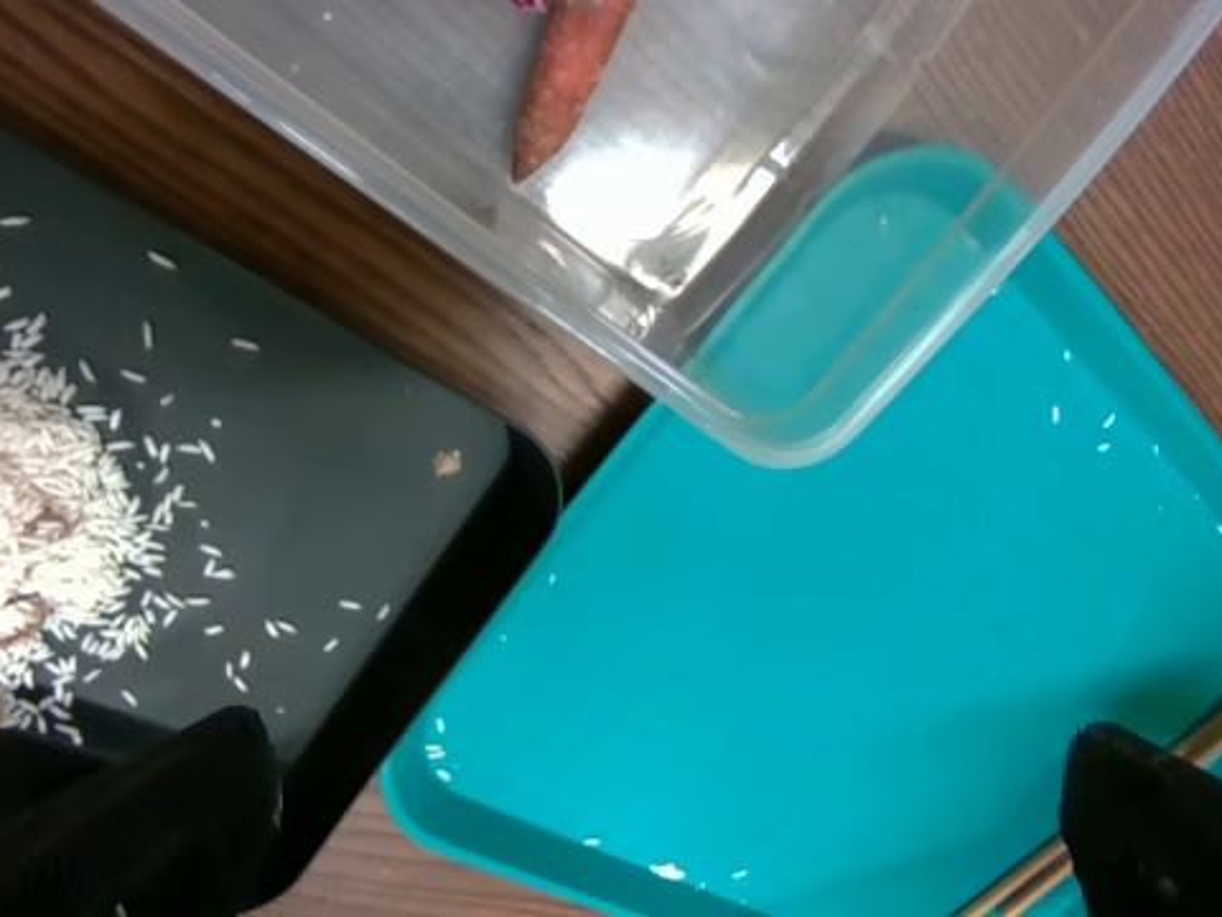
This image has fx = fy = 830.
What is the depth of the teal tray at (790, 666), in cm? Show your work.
True size ≈ 31.8 cm
Opposite edges: (503, 875), (1177, 391)
Apparent size = sqrt((1177 - 503)^2 + (875 - 391)^2) = 830 px
Distance = focal length * true size / apparent size = 830 * 31.8 / 830 = 31.8 cm
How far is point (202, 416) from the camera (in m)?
0.231
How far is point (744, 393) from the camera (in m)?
0.273
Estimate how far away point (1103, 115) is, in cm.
15.7
